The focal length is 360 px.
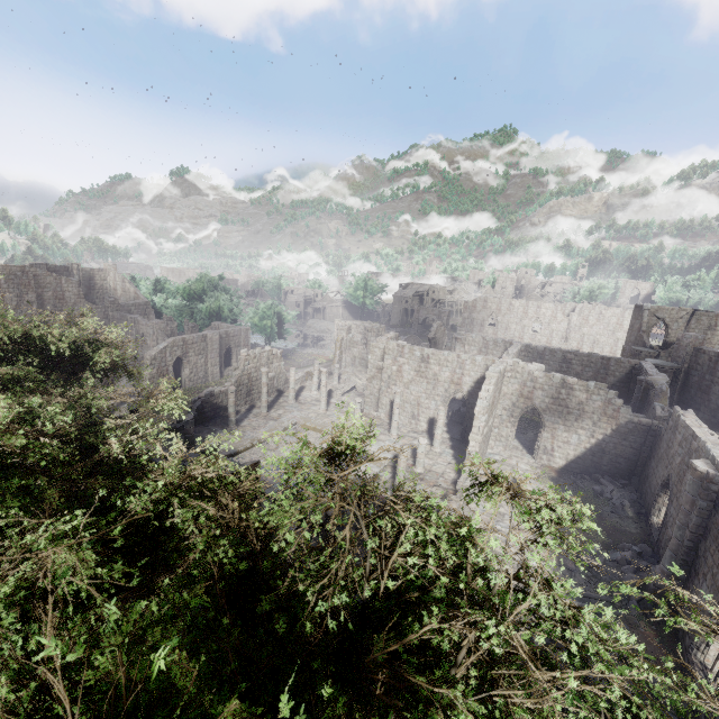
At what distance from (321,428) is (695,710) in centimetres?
2206

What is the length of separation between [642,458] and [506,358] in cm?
1001

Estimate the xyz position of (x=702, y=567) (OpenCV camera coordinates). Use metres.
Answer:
(12.21, 7.41, 12.79)

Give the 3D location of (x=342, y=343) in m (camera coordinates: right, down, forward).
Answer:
(-2.10, -1.97, 43.44)

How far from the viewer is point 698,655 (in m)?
12.0

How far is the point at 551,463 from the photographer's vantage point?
83.5 ft

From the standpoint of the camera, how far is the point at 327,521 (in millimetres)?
14094

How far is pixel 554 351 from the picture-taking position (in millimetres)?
32562

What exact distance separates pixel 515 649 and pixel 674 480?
18961 mm

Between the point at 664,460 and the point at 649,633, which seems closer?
the point at 649,633

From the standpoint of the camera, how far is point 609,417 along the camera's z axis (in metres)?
23.1

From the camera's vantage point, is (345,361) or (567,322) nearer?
(345,361)

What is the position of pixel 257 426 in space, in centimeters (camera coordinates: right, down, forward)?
(-799, 526, 2827)

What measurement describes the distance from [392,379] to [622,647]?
26.5 m

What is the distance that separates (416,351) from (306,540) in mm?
24186

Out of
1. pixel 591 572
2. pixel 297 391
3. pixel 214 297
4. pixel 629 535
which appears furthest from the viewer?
pixel 214 297

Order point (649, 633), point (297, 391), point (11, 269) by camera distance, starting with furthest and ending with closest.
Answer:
point (11, 269)
point (297, 391)
point (649, 633)

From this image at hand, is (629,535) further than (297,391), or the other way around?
(297,391)

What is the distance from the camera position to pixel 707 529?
43.0 ft

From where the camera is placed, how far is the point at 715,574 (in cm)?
1191

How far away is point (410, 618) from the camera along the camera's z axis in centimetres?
430

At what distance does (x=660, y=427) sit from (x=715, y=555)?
10.6m

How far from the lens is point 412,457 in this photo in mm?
25312
